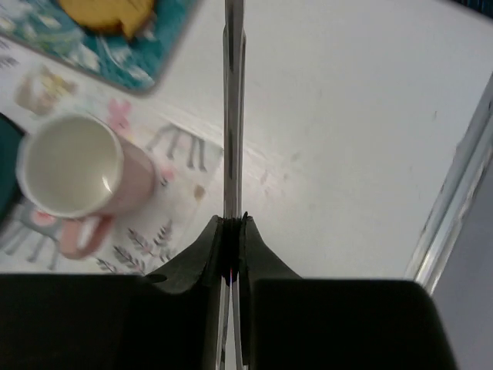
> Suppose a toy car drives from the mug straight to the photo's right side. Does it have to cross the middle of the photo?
yes
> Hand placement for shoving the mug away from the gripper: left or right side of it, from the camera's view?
right
